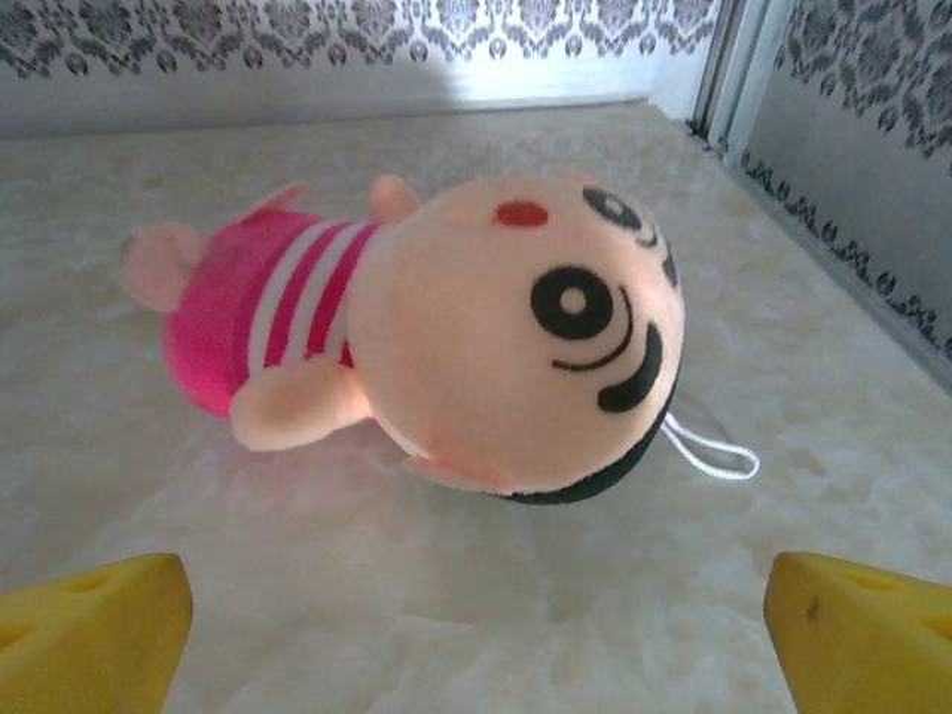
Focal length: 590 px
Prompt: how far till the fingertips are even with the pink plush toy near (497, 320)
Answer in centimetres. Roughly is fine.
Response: about 7 cm

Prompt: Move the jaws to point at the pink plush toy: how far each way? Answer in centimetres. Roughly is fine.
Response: 1 cm right / 2 cm up

